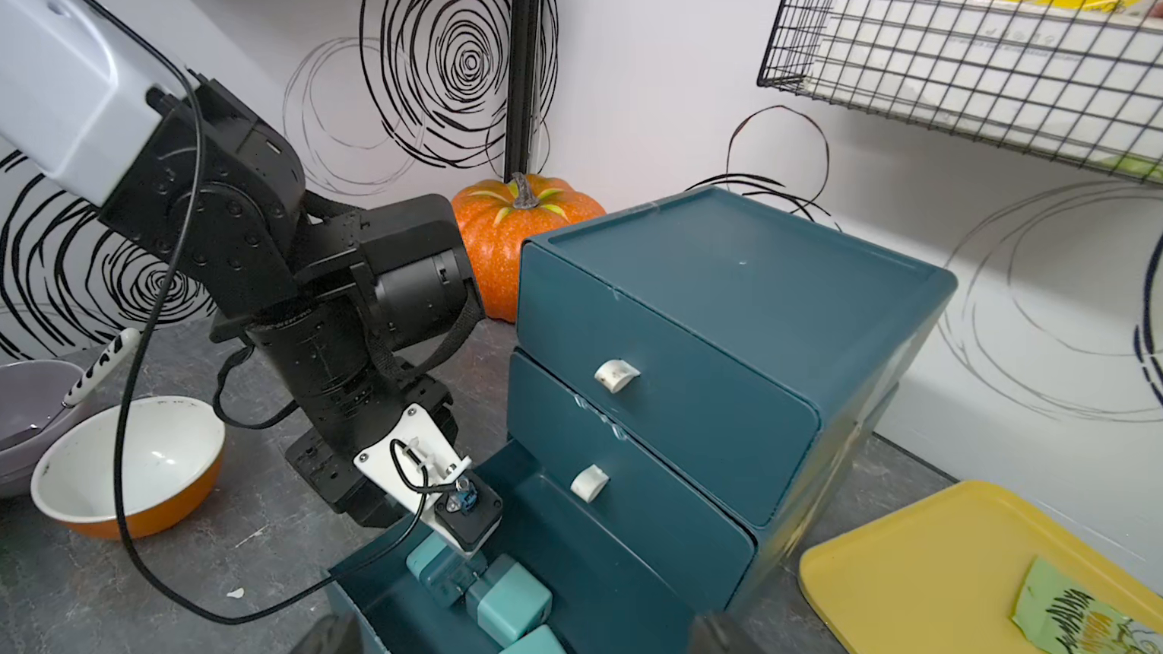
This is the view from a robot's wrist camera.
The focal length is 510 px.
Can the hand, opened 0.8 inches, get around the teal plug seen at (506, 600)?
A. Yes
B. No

B. No

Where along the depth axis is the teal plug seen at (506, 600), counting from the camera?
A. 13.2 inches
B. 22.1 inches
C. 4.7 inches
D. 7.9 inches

A. 13.2 inches

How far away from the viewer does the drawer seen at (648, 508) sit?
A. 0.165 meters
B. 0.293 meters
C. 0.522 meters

B. 0.293 meters

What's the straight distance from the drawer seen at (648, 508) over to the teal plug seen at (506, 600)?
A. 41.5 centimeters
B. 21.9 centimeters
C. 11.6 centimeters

C. 11.6 centimeters

